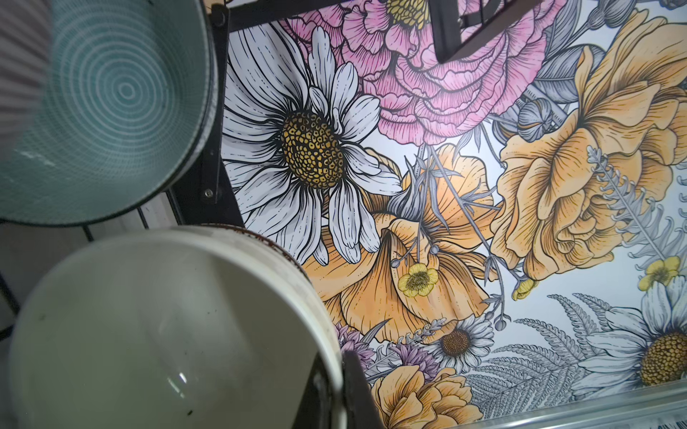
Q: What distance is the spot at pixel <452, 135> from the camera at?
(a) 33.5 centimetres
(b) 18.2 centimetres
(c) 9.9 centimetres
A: (a) 33.5 centimetres
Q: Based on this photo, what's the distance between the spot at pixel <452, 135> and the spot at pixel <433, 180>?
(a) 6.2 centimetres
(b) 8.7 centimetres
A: (a) 6.2 centimetres
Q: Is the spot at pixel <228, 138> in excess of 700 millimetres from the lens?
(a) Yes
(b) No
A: (b) No
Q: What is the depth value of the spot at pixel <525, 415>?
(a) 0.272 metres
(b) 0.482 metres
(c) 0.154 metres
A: (b) 0.482 metres
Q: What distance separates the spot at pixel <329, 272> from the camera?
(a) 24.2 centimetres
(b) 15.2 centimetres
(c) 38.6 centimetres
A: (c) 38.6 centimetres
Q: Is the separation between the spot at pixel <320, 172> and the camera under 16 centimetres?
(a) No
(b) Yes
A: (a) No
